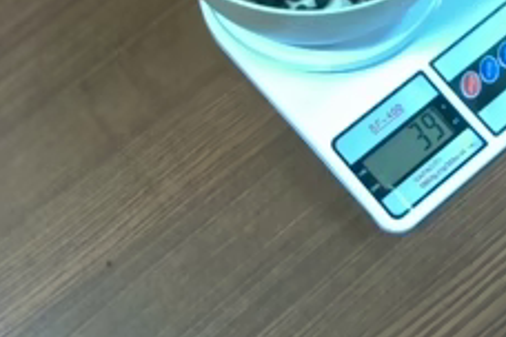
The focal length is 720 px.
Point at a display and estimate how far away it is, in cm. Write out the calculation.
Position in the image: (427, 131)
Edge pixels: (375, 176), (444, 117)
Size in the image = √((444 - 375)² + (176 - 117)²) = 91 px
Real size ≈ 5.1 cm
Distance = focal length · real size / size in the image = 720 · 5.1 / 91 = 40.4 cm
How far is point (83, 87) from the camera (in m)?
0.427
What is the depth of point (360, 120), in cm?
39.2
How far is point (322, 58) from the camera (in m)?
0.389
